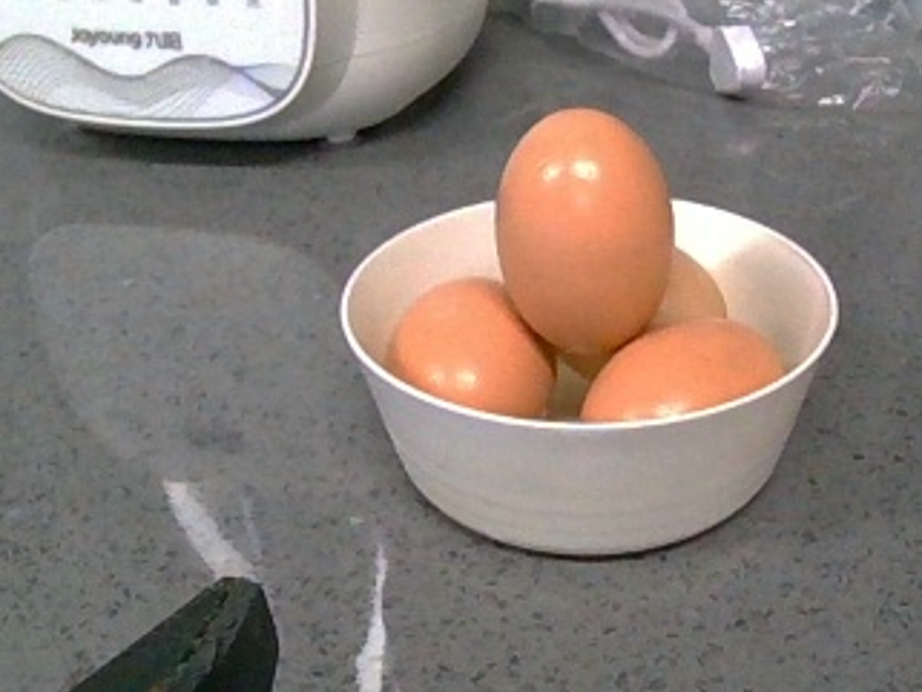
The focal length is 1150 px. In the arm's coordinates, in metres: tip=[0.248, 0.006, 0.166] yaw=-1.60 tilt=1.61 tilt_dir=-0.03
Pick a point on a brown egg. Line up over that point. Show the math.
Brown egg: pixel (587, 231)
Spot straight below the gripper: below the picture
Error right in the picture ~ -0.019 m
Error up in the picture ~ 0.161 m
Picture right, in the arm's axes = (cos(yaw), sin(yaw)) = (cos(-1.60), sin(-1.60)) = (-0.029, -1.000)
Picture up, in the arm's axes = (-sin(yaw), cos(yaw)) = (1.000, -0.029)
Move = error right * picture right + error up * picture up = -0.019 * (-0.029, -1.000) + 0.161 * (1.000, -0.029) = (0.162, 0.014) m
Goal = tip + move = (0.248, 0.006) + (0.162, 0.014) = (0.410, 0.020) m
Length of the move = sqrt(0.162**2 + 0.014**2) = 0.163 m
Lined up already (within 0.02 m)? 0.163 >= 0.02, so no
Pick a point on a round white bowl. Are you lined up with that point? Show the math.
Round white bowl: pixel (598, 475)
Spot straight below the gripper: below the picture
Error right in the picture ~ -0.017 m
Error up in the picture ~ 0.124 m
Picture right, in the arm's axes = (cos(yaw), sin(yaw)) = (cos(-1.60), sin(-1.60)) = (-0.029, -1.000)
Picture up, in the arm's axes = (-sin(yaw), cos(yaw)) = (1.000, -0.029)
Move = error right * picture right + error up * picture up = -0.017 * (-0.029, -1.000) + 0.124 * (1.000, -0.029) = (0.124, 0.013) m
Goal = tip + move = (0.248, 0.006) + (0.124, 0.013) = (0.372, 0.019) m
Length of the move = sqrt(0.124**2 + 0.013**2) = 0.125 m
Lined up (within 0.02 m)? 0.125 >= 0.02, so no
